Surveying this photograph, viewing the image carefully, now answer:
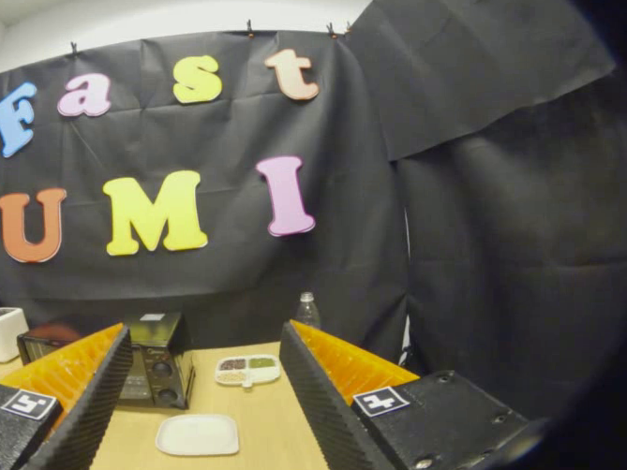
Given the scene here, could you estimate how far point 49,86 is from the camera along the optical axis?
703mm

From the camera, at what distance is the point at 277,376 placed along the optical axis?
2.077 feet

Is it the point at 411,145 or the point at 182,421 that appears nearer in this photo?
the point at 182,421

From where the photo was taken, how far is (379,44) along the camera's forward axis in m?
1.007

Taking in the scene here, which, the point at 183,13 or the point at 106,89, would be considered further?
the point at 183,13

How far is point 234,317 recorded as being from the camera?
956mm

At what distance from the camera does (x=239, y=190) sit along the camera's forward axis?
996 mm

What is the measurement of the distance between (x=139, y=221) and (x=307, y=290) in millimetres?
651

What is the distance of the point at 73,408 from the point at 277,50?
1441 mm

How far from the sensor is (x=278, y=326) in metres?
1.012

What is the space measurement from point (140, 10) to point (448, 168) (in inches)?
64.89

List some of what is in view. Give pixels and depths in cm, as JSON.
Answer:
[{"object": "oven", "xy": [159, 369], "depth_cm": 43.8}, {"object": "bare white plate", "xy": [198, 434], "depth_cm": 39.2}]

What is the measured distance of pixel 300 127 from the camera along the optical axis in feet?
3.545

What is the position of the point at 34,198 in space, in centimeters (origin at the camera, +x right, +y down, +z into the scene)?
(-97.5, -13.3, 70.9)

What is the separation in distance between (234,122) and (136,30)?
79.8 centimetres

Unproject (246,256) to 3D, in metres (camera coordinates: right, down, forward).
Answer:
(-0.219, 0.080, 0.974)

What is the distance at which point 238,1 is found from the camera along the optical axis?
3.633 ft
